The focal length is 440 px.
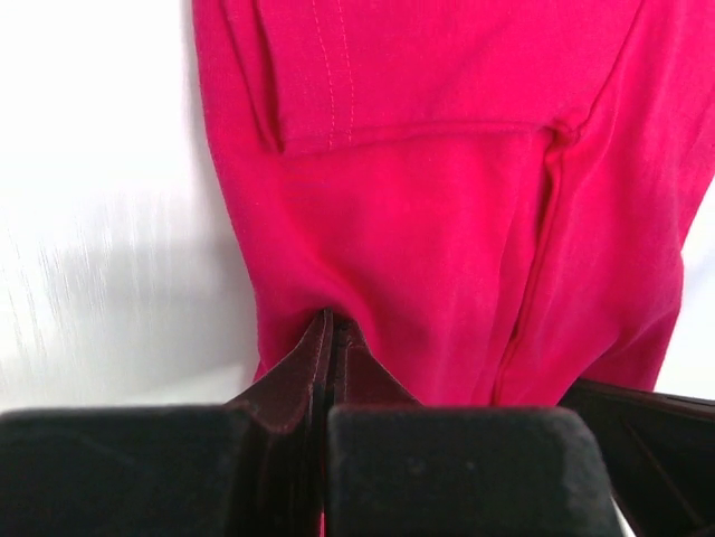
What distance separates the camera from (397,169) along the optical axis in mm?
147

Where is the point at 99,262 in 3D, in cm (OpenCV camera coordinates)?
(-6.8, -0.3, 11.3)

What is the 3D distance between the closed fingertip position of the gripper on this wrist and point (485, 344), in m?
0.072

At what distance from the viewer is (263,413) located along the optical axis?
72 mm

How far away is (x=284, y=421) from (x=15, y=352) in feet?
0.298

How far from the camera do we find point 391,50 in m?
0.128

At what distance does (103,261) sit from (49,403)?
4.4cm

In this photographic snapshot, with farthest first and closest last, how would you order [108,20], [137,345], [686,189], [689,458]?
[686,189] → [689,458] → [137,345] → [108,20]

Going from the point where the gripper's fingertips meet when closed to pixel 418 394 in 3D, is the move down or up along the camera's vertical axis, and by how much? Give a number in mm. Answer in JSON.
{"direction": "down", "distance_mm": 30}

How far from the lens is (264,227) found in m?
0.128

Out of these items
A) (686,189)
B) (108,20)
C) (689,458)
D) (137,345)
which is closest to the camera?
(108,20)

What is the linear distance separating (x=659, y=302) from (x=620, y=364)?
3.8cm

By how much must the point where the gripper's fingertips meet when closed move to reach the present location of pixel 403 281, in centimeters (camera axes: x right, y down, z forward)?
(2.2, -1.6, 0.5)

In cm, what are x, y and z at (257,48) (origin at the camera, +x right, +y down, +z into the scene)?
(-2.7, -5.8, 11.2)

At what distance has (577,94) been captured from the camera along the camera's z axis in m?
0.166

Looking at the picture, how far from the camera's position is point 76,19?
9.4 centimetres

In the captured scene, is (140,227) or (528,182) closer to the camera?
(140,227)

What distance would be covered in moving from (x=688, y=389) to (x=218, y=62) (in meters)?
0.352

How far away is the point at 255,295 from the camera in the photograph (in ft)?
0.445

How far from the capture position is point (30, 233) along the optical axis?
105 mm

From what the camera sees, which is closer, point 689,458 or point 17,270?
point 17,270

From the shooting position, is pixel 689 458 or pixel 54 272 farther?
pixel 689 458

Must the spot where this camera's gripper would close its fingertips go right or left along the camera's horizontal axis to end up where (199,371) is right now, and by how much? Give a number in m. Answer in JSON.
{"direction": "left", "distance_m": 0.044}

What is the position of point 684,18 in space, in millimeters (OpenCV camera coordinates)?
(126, -99, 169)

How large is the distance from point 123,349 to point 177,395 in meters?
0.023

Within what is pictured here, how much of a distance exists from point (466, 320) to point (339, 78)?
10.2cm

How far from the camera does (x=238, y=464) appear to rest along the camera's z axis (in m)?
0.036
